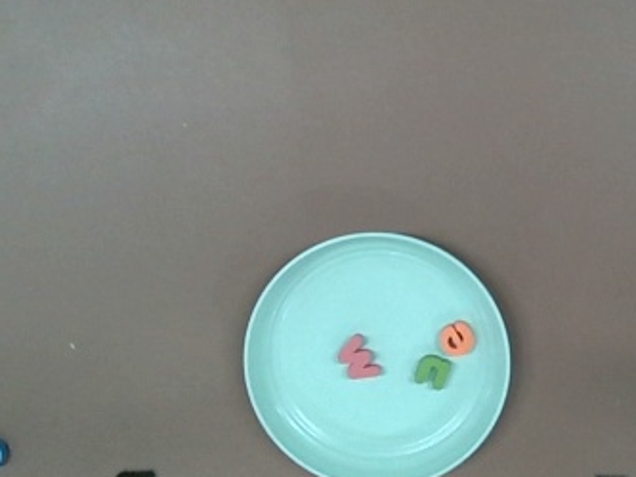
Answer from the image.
Q: What's the camera depth reading for the green plate located at (314, 411)? No need to be exact.
A: Approx. 58 cm
Q: Depth estimate for the spot at (394, 373), please. No need to be exact.
A: Approx. 57 cm
Q: Estimate the true distance between the green plate located at (314, 411) and the spot at (270, 144). No need to be exact.
A: Approx. 21 cm
Q: How far from the spot at (109, 470) is the spot at (625, 392)? No need to be exact.
A: Approx. 42 cm
Q: What distance separates the spot at (321, 247) from the camera? No need to be exact.
A: Approx. 54 cm
Q: Is it the case that the spot at (625, 392) is closer to the camera than the spot at (109, 470)? (yes/no)
A: Yes
Q: Estimate the camera's range to the spot at (386, 182). No need to be exact.
A: Approx. 55 cm
